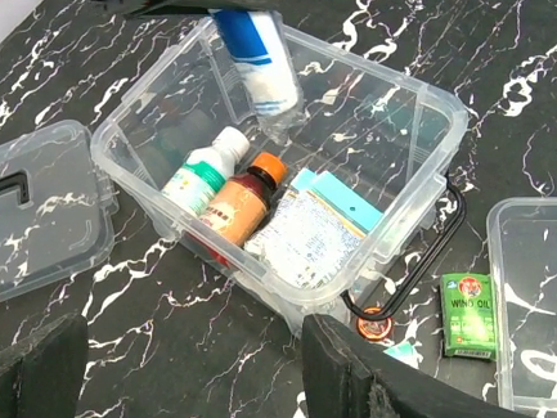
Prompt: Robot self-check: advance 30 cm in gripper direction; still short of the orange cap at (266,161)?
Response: no

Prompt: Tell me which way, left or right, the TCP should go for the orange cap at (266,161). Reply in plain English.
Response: To reach the orange cap at (266,161), the hand has to go right.

